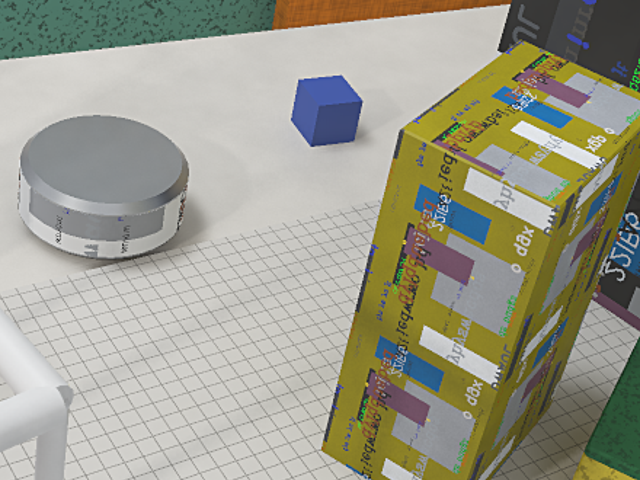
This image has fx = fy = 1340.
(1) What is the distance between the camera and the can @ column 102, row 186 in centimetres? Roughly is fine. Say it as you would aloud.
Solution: sixty-five centimetres
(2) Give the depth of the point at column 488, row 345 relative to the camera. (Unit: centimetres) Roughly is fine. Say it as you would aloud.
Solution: fifty-one centimetres
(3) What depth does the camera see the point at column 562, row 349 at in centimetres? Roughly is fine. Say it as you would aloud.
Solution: fifty-nine centimetres
